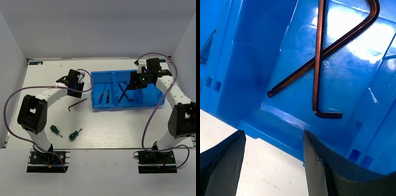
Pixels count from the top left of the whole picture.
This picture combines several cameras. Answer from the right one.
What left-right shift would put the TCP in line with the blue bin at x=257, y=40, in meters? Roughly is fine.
0.02 m to the left, roughly.
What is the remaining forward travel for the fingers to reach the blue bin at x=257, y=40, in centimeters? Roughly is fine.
11 cm in the pointing direction.
